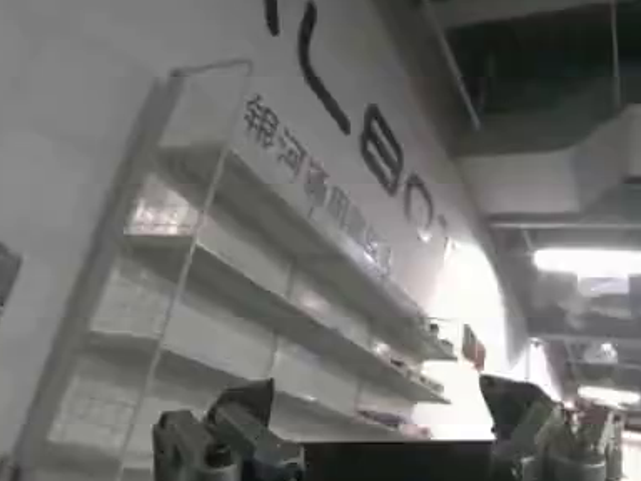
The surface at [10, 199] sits 1.50 meters from the camera.
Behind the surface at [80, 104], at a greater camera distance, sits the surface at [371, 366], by 1.25 meters.
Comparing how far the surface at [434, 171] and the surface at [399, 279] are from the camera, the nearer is the surface at [399, 279].
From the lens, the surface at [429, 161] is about 4.22 meters away.
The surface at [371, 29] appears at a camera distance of 3.35 meters.
